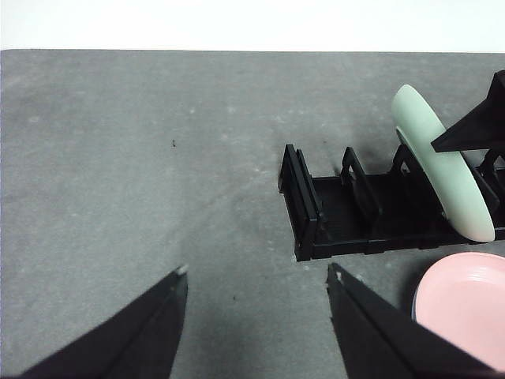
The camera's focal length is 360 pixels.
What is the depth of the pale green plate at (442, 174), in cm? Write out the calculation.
Real size ≈ 18.0 cm
Opposite edges: (398, 91), (485, 242)
Size in pixels = √((485 − 398)² + (242 − 91)²) = 174 px
Distance = focal length × real size ÷ size in pixels = 360 × 18.0 ÷ 174 = 37.2 cm
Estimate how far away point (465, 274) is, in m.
0.414
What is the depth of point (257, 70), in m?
0.689
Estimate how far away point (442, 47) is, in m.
0.795
